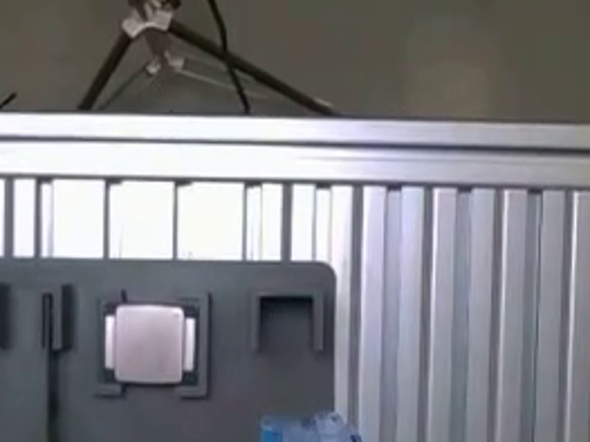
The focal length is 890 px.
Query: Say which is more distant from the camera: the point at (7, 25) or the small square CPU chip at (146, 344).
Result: The point at (7, 25).
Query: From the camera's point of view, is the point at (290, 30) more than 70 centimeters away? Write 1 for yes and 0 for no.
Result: 1
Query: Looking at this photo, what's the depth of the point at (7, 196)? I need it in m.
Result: 0.499 meters.
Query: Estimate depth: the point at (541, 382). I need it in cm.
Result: 50.5 centimeters.
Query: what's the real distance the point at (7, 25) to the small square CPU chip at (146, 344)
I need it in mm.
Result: Approximately 978 millimeters.
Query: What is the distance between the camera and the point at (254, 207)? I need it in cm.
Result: Maybe 50.8 centimeters.
